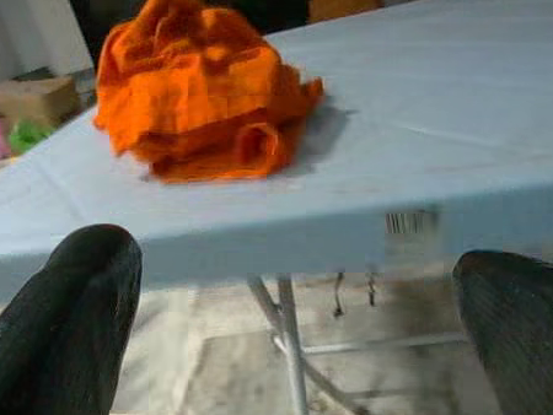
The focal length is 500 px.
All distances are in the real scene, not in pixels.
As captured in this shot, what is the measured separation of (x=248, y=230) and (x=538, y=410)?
0.221 meters

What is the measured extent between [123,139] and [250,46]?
0.168 meters

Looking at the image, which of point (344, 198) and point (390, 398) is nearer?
point (344, 198)

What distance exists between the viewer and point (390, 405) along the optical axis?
1015 mm

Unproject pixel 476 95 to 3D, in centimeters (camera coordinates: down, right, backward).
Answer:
(-8.4, 15.0, -38.2)

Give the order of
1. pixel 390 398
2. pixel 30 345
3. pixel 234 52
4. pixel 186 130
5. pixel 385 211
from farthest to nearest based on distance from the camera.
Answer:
1. pixel 390 398
2. pixel 234 52
3. pixel 186 130
4. pixel 385 211
5. pixel 30 345

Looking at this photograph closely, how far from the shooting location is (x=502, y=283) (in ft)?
0.272

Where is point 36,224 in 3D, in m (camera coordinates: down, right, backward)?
(0.012, -0.167, -0.344)

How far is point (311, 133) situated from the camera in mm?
381

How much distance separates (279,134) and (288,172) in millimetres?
26

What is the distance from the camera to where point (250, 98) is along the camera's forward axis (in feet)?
1.122

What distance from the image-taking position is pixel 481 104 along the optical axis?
360 mm

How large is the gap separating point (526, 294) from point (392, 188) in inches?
7.94

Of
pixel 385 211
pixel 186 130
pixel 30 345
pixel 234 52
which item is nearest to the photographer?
pixel 30 345

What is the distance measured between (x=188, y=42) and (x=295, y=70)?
9.2 centimetres

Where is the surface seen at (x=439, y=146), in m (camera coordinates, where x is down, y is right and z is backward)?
(-0.037, 0.100, -0.311)

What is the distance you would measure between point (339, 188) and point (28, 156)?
1.249ft

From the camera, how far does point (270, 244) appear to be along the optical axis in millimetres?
290

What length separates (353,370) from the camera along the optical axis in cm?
112.4

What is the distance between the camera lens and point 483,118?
337 millimetres

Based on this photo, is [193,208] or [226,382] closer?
[193,208]

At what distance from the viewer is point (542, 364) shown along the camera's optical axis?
7.2 centimetres

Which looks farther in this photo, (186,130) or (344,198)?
(186,130)
